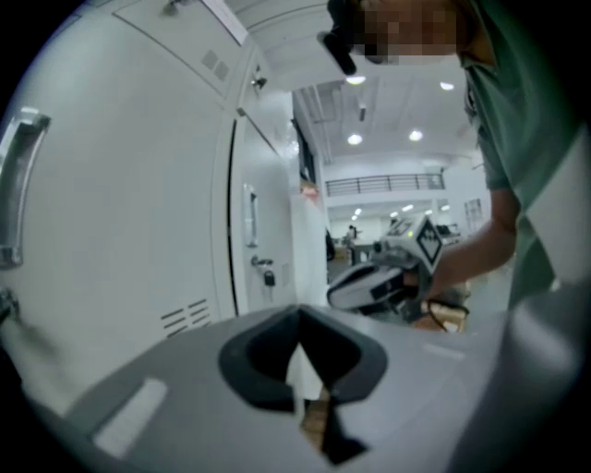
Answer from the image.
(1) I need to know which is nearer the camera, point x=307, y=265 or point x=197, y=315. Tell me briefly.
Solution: Point x=197, y=315, I think.
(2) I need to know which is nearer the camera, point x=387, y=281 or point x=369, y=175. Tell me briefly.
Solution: Point x=387, y=281, I think.
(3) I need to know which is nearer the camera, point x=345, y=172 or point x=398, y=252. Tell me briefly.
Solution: Point x=398, y=252, I think.
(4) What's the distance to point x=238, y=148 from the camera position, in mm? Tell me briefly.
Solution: Roughly 221mm.
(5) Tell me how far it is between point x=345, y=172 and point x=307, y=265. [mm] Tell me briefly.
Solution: Somewhere around 6287mm.
